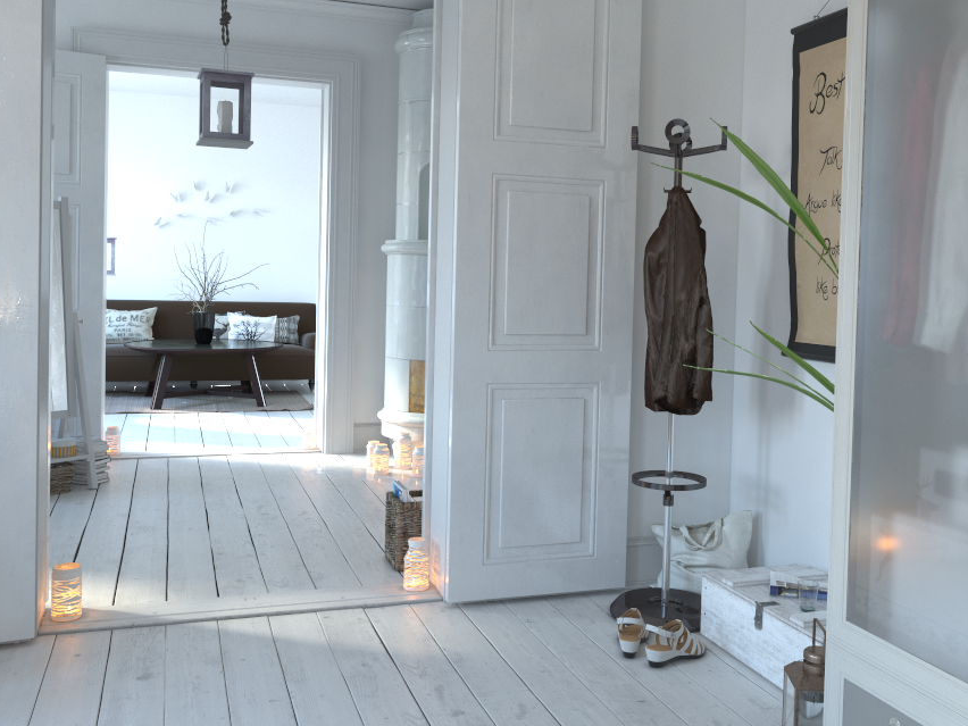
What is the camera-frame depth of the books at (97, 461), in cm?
530.2
